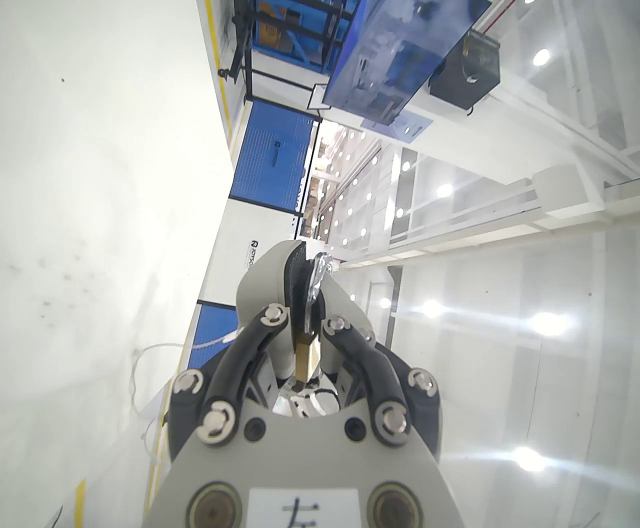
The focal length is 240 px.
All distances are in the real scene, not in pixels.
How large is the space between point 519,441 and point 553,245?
3914mm

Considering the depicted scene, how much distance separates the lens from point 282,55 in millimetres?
2461

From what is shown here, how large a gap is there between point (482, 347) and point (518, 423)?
1.554 meters

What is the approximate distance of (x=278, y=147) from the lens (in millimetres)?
3200

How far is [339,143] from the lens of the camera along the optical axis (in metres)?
7.828

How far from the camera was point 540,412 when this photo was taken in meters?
4.034

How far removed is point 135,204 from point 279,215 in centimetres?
300.1

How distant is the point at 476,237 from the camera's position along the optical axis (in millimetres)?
5365

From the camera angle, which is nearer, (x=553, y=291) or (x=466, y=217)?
(x=553, y=291)

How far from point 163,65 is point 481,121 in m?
3.921

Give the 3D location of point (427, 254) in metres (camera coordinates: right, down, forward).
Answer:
(3.221, -0.255, 6.567)

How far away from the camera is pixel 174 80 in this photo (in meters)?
0.257

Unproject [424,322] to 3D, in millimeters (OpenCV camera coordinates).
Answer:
(3083, 1582, 6434)

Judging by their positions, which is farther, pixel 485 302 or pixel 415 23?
pixel 485 302

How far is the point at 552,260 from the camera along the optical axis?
175.35 inches

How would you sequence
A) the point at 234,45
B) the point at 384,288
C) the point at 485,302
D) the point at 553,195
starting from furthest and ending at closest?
the point at 384,288 → the point at 485,302 → the point at 553,195 → the point at 234,45

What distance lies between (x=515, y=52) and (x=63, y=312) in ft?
22.940

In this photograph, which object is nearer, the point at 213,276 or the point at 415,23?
the point at 415,23

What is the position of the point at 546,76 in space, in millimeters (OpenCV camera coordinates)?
(4027, -3201, 3601)

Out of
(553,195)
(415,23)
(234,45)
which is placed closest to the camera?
(415,23)

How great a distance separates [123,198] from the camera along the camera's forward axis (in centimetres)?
22.9

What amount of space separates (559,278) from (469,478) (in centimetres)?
464.6

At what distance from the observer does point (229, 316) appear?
9.821ft
